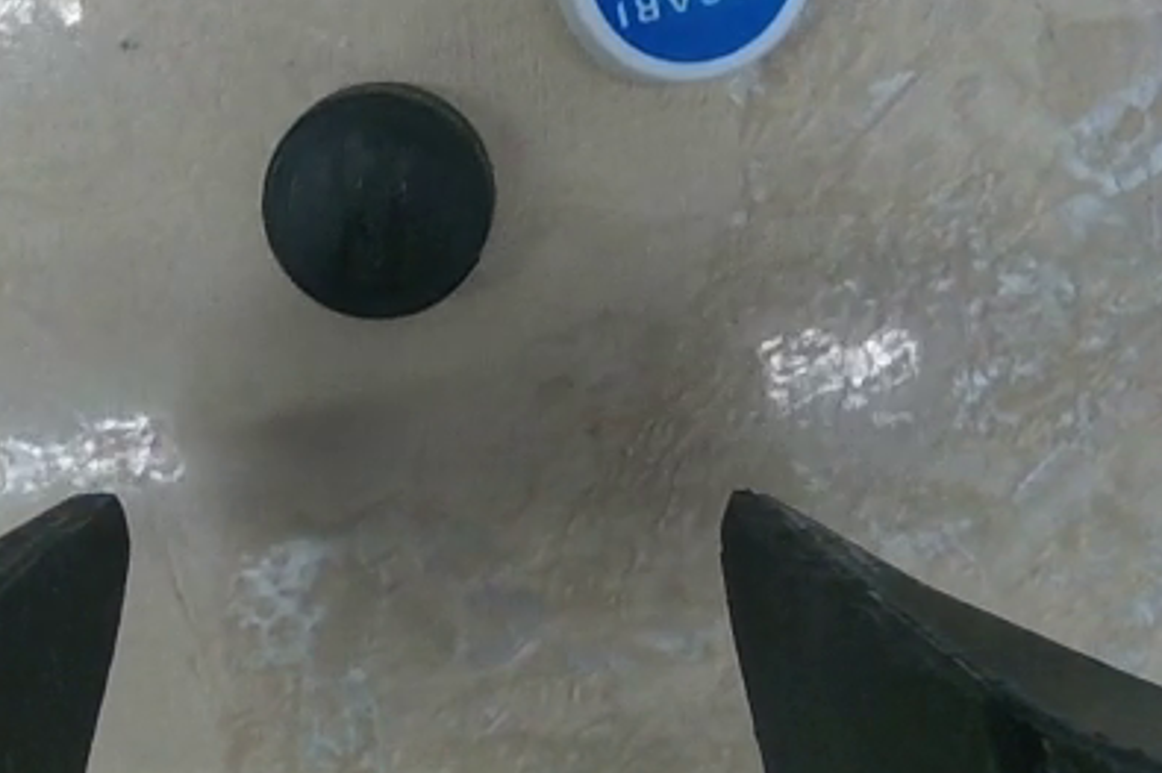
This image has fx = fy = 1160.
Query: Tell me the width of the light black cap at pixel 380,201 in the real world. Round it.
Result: 3 cm
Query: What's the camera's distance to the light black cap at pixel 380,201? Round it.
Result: 15 cm
